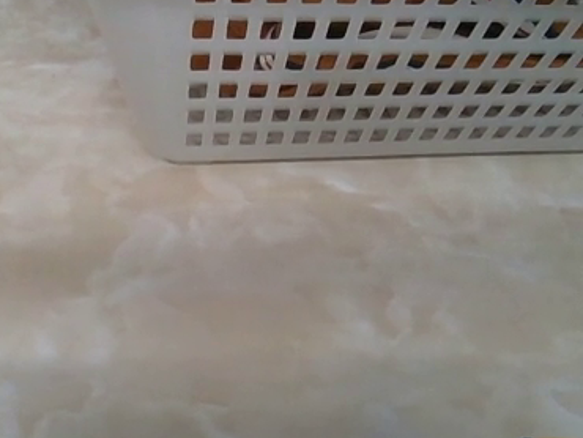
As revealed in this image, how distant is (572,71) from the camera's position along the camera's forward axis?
0.245 meters

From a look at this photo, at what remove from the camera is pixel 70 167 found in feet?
0.806

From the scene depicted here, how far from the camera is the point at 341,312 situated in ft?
0.712

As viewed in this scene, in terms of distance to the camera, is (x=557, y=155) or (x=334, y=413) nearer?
(x=334, y=413)

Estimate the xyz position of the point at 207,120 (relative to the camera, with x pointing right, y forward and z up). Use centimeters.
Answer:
(-3.2, 23.1, 3.7)

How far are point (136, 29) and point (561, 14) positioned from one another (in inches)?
5.38

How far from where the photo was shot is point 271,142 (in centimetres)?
25.2

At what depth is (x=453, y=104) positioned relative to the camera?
0.824 ft

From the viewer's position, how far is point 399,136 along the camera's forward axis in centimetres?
26.7

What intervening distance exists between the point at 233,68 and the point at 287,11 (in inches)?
1.18

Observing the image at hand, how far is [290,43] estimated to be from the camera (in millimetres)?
202

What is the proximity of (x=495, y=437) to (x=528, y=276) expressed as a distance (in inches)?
2.83

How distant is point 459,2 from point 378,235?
0.088 metres

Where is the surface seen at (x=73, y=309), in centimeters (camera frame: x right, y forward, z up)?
(-7.3, 19.9, -3.0)

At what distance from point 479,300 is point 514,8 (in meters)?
0.098

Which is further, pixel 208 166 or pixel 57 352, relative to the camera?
pixel 208 166

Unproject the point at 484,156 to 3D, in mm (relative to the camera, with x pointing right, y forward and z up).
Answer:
(85, 292, 28)

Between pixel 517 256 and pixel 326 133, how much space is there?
0.288 ft

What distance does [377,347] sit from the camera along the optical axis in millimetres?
209

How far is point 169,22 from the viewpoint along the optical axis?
0.602 feet
